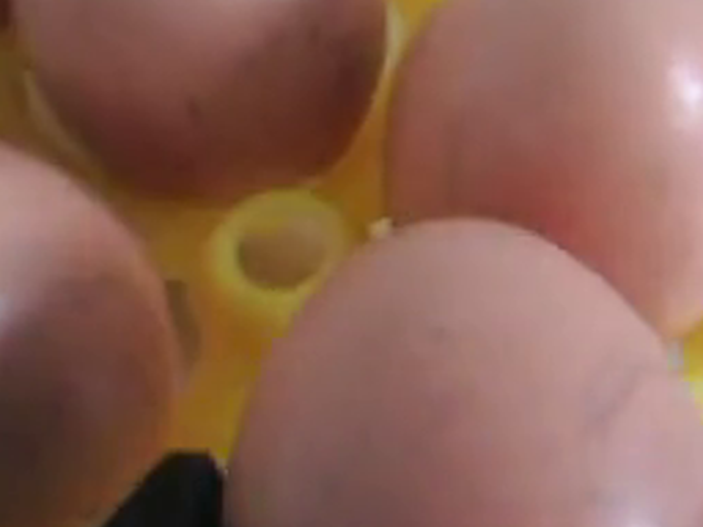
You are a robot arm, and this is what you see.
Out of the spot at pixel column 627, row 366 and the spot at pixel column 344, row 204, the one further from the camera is the spot at pixel column 344, row 204.
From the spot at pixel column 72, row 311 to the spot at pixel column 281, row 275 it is 0.03m.
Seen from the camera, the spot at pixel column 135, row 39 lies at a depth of 0.14m.
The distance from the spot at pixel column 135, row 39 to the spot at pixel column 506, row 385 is 0.06m.
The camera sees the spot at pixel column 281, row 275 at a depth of 0.15m.
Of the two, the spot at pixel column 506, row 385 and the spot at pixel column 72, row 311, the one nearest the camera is the spot at pixel column 506, row 385.
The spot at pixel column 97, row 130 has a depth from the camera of 0.15m.
